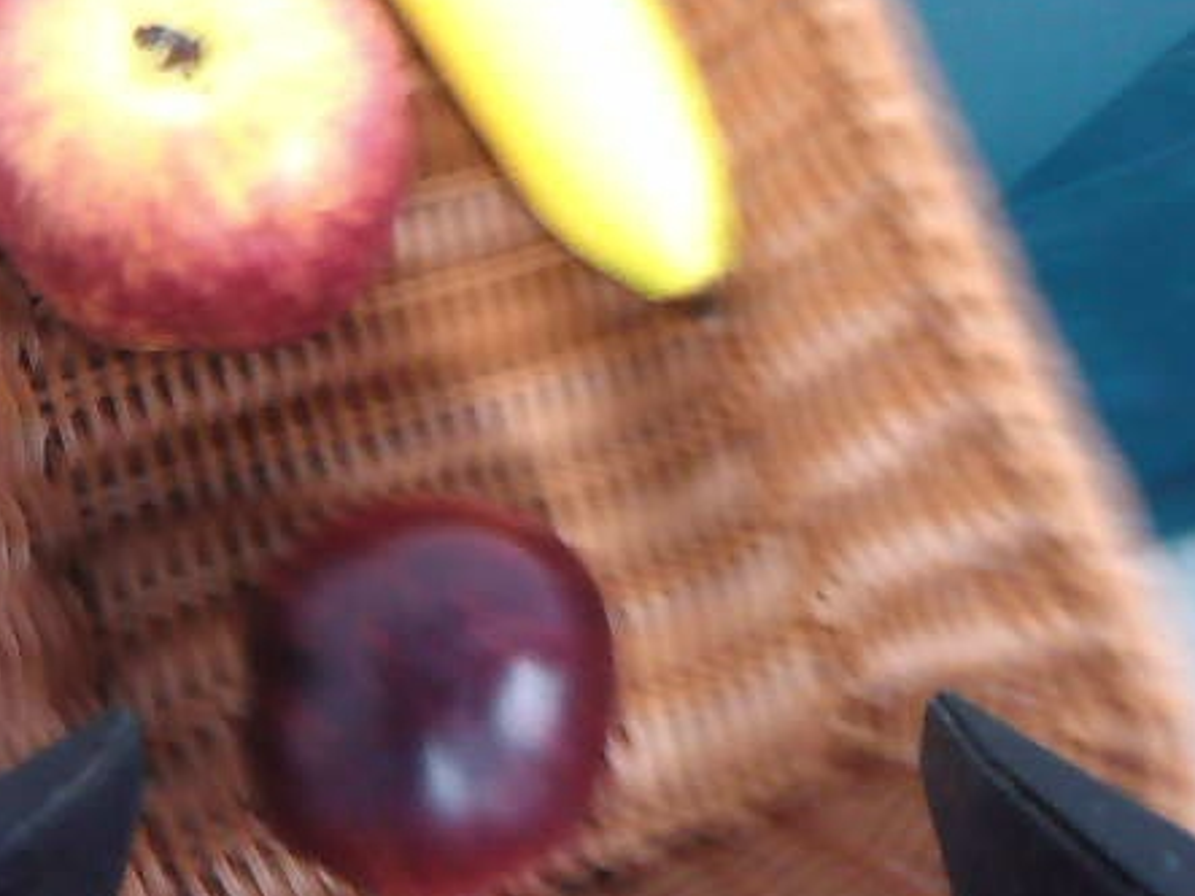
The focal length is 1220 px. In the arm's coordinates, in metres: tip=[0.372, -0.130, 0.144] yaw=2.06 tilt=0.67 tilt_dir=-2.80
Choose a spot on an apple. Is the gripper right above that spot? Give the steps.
Apple: at (182, 117)
Spot straight below the gripper: (509, 762)
Error right in the picture ≈ -0.048 m
Error up in the picture ≈ 0.088 m
Picture right, in the arm's axes = (cos(yaw), sin(yaw)) = (cos(2.06), sin(2.06)) = (-0.470, 0.883)
Picture up, in the arm's axes = (-sin(yaw), cos(yaw)) = (-0.883, -0.470)
Move = error right · picture right + error up · picture up = -0.048 · (-0.470, 0.883) + 0.088 · (-0.883, -0.470) = (-0.055, -0.084) m
Goal = tip + move = (0.372, -0.130) + (-0.055, -0.084) = (0.317, -0.214) m
Length of the move = √((-0.055)² + (-0.084)²) = 0.100 m
Lined up (within 0.02 m)? 0.100 ≥ 0.02, so no
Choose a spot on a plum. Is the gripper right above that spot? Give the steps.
Plum: at (432, 697)
Spot straight below the gripper: (509, 762)
Error right in the picture ≈ -0.011 m
Error up in the picture ≈ 0.008 m
Picture right, in the arm's axes = (cos(yaw), sin(yaw)) = (cos(2.06), sin(2.06)) = (-0.470, 0.883)
Picture up, in the arm's axes = (-sin(yaw), cos(yaw)) = (-0.883, -0.470)
Move = error right · picture right + error up · picture up = -0.011 · (-0.470, 0.883) + 0.008 · (-0.883, -0.470) = (-0.002, -0.013) m
Goal = tip + move = (0.372, -0.130) + (-0.002, -0.013) = (0.370, -0.143) m
Length of the move = √((-0.002)² + (-0.013)²) = 0.013 m
Lined up (within 0.02 m)? 0.013 < 0.02, so yes
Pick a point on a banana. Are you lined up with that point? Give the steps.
Banana: at (505, 22)
Spot straight below the gripper: (509, 762)
Error right in the picture ≈ 0.000 m
Error up in the picture ≈ 0.126 m
Picture right, in the arm's axes = (cos(yaw), sin(yaw)) = (cos(2.06), sin(2.06)) = (-0.470, 0.883)
Picture up, in the arm's axes = (-sin(yaw), cos(yaw)) = (-0.883, -0.470)
Move = error right · picture right + error up · picture up = 0.000 · (-0.470, 0.883) + 0.126 · (-0.883, -0.470) = (-0.111, -0.059) m
Goal = tip + move = (0.372, -0.130) + (-0.111, -0.059) = (0.261, -0.189) m
Length of the move = √((-0.111)² + (-0.059)²) = 0.126 m
Lined up (within 0.02 m)? 0.126 ≥ 0.02, so no
